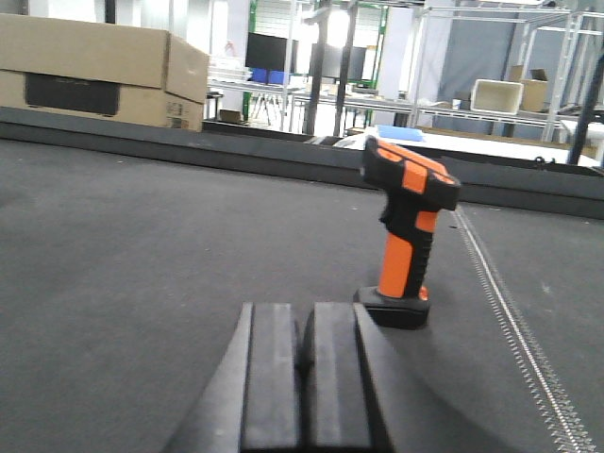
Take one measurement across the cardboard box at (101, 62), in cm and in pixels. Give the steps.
Actual size ≈ 20.8 cm
Edge pixels: (95, 117), (106, 24)
Apparent size = √((106 - 95)² + (117 - 24)²) = 94 px
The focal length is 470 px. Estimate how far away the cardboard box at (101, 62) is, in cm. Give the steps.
Depth = focal length × actual size / apparent size = 470 × 20.8 / 94 = 104.0 cm
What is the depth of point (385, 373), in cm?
8.8
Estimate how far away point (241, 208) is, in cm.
80.8
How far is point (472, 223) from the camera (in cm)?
84.5
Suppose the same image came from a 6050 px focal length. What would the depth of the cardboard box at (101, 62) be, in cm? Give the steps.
Depth = focal length × actual size / apparent size = 6050 × 20.8 / 94 = 1338.7 cm
